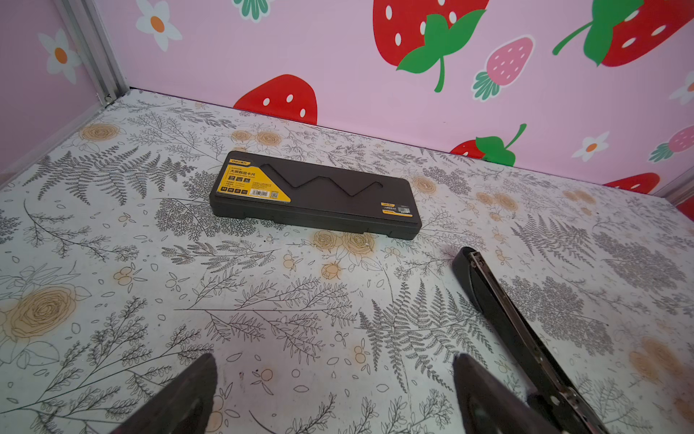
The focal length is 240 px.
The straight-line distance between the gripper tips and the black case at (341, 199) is 21.8 cm.
